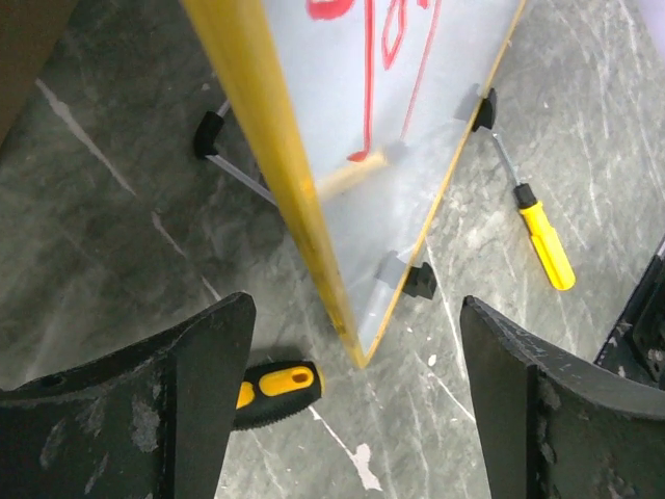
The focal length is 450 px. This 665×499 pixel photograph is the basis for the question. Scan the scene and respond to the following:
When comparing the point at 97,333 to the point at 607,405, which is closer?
the point at 607,405

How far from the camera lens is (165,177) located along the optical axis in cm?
24.7

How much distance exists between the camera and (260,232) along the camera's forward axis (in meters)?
0.267

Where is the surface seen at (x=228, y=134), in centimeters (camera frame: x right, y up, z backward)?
(-6.0, 6.6, -26.6)

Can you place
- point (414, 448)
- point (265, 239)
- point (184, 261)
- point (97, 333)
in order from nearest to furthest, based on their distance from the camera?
point (97, 333)
point (184, 261)
point (265, 239)
point (414, 448)

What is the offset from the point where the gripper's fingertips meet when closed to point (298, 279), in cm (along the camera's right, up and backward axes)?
(-2.8, 0.1, -12.5)

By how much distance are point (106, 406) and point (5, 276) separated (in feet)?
0.592

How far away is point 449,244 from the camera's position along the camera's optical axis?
1.084 ft

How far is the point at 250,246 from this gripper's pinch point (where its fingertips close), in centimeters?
12.8

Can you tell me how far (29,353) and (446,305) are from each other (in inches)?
9.64

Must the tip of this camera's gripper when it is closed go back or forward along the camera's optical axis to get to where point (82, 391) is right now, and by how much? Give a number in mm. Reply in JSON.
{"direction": "back", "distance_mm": 77}

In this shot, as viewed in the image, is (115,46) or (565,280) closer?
(115,46)

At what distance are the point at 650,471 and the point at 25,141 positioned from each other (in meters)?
0.261

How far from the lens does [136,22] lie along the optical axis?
0.250 meters

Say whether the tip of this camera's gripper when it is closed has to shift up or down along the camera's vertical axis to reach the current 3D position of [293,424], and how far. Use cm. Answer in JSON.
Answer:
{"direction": "down", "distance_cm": 8.3}

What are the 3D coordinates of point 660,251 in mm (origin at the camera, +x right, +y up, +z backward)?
(367, -2, -467)

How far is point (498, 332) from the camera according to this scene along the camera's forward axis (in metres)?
0.104

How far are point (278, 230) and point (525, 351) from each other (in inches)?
7.77

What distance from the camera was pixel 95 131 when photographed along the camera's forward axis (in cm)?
23.5

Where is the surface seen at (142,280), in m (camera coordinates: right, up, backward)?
(-0.096, -0.016, -0.237)

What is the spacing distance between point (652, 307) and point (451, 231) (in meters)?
0.267

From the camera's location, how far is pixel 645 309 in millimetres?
425

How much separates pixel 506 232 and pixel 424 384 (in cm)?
14.5

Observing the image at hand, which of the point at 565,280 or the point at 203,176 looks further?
the point at 565,280

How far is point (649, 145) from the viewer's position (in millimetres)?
484

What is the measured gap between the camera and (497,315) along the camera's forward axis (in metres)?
0.116

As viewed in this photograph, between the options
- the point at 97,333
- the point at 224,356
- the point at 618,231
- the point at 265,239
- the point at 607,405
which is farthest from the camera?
the point at 618,231
